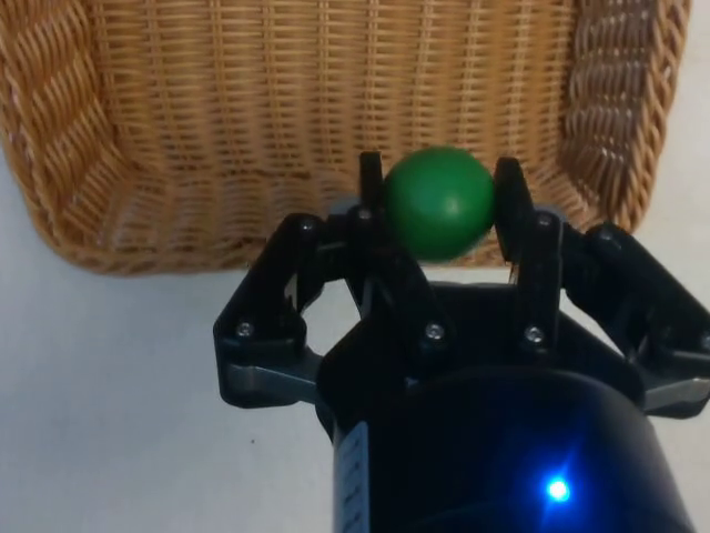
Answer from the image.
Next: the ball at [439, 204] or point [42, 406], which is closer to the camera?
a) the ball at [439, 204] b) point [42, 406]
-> a
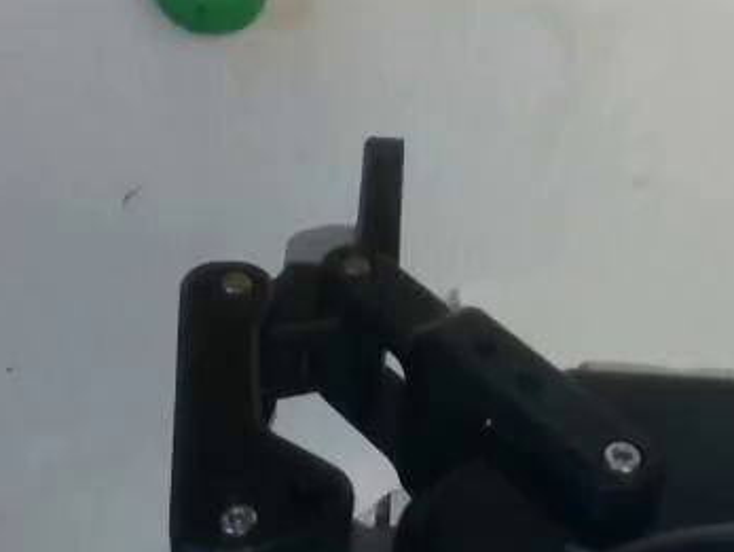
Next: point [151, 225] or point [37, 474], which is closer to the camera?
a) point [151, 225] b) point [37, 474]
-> a
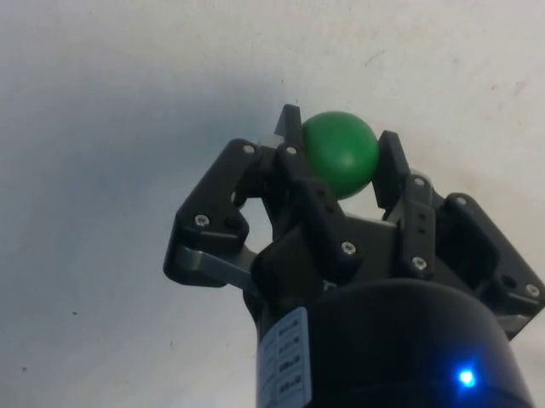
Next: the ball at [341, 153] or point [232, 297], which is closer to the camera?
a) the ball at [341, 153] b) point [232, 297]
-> a
